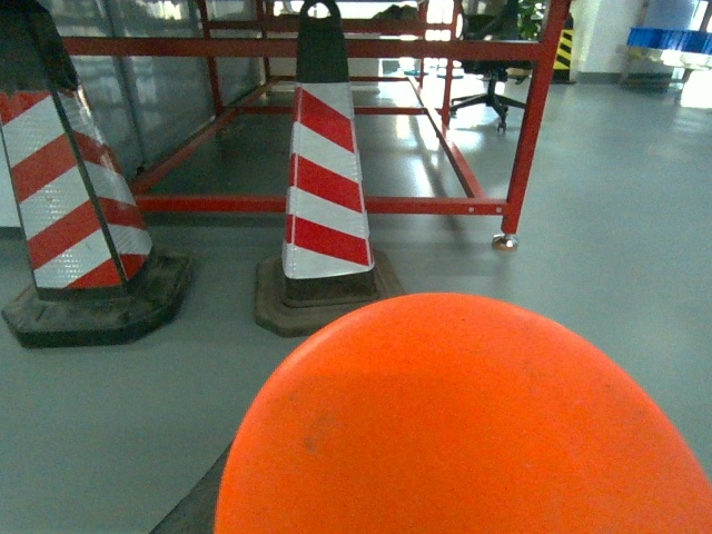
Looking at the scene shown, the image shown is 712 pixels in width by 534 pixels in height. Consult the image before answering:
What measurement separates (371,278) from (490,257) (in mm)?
451

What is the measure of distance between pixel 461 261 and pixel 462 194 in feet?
1.859

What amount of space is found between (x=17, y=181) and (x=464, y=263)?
1.078 m

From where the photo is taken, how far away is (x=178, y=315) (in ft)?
3.548

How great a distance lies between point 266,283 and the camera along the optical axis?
3.782 feet

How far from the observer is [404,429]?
8.1 cm

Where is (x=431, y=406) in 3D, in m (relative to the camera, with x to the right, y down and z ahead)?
(0.012, 0.025, 0.084)

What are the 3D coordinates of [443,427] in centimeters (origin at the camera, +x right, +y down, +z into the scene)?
(1.4, 2.8, 8.1)

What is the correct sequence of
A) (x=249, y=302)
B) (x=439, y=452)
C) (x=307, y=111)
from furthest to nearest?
(x=249, y=302), (x=307, y=111), (x=439, y=452)

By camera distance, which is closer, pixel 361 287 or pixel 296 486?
pixel 296 486

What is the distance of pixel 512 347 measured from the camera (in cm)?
9.4

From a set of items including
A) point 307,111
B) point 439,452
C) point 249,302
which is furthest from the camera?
point 249,302

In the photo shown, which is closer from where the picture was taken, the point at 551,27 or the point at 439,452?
the point at 439,452

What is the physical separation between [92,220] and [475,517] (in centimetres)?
104.9

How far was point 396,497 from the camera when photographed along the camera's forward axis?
0.240 feet

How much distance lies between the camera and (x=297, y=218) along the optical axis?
38.49 inches

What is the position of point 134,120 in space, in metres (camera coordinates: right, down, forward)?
(-0.882, -0.593, 1.707)

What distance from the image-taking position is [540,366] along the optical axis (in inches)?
3.54

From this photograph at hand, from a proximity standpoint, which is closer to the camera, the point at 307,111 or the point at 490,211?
the point at 307,111

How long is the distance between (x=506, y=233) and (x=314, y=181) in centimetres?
69.4

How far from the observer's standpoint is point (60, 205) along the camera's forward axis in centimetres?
90.7

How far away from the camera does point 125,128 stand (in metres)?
1.648

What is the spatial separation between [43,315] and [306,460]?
1123mm
